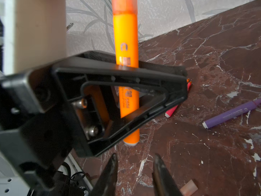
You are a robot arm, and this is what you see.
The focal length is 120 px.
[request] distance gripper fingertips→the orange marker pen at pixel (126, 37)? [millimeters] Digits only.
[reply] 83
